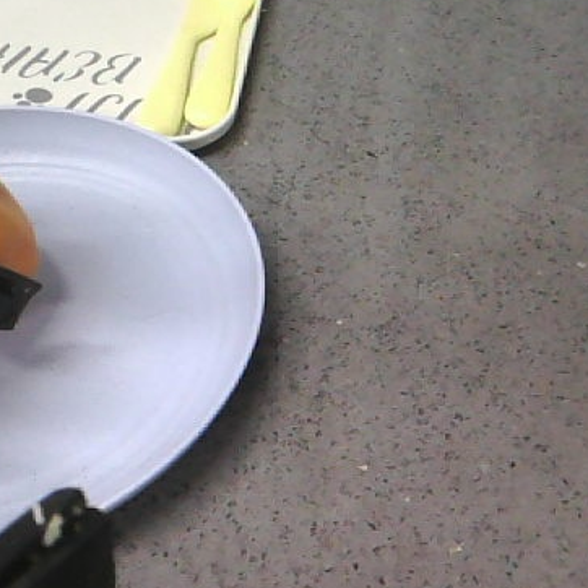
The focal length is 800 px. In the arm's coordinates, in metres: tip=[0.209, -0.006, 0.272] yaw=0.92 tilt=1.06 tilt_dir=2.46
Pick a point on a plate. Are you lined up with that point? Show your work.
Plate: pixel (73, 389)
Where the gripper would land if lowered vertically: below the image
Gap right in the image ≈ -0.105 m
Gap up in the image ≈ 0.135 m
Image right, in the arm's axes = (cos(yaw), sin(yaw)) = (cos(0.92), sin(0.92)) = (0.606, 0.796)
Image up, in the arm's axes = (-sin(yaw), cos(yaw)) = (-0.796, 0.606)
Move = gap right × image right + gap up × image up = -0.105 × (0.606, 0.796) + 0.135 × (-0.796, 0.606) = (-0.171, -0.002) m
Target = tip + move = (0.209, -0.006) + (-0.171, -0.002) = (0.038, -0.008) m
Distance to move = √((-0.171)² + (-0.002)²) = 0.171 m
Lined up (within 0.02 m)? 0.171 ≥ 0.02, so no
